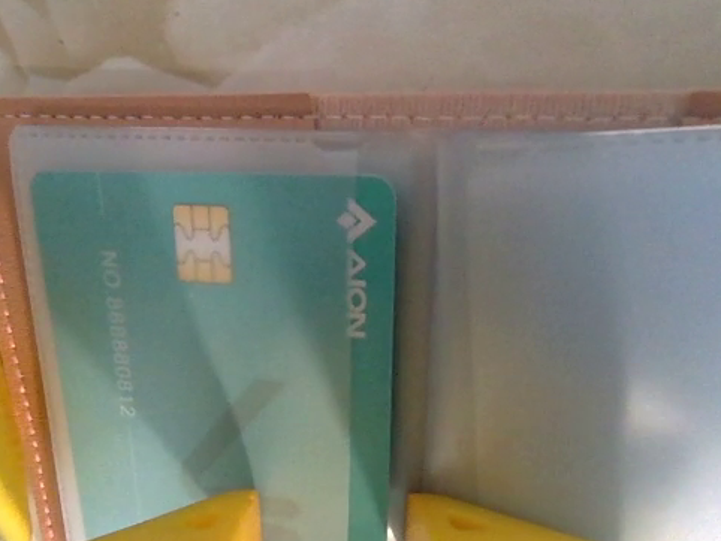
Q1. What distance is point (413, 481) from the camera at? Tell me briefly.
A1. The camera is 0.088 metres from point (413, 481).

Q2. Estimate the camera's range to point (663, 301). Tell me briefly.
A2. It's roughly 0.068 metres from the lens.

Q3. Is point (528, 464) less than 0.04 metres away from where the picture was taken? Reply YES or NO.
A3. NO

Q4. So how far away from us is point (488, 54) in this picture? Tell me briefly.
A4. It's 0.076 metres away.

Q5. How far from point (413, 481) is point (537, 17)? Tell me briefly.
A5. Approximately 0.066 metres.

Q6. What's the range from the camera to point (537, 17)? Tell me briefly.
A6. The depth is 0.074 metres.

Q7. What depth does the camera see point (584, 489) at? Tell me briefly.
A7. It's 0.077 metres away.

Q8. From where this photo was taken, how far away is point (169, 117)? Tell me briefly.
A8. 0.083 metres from the camera.

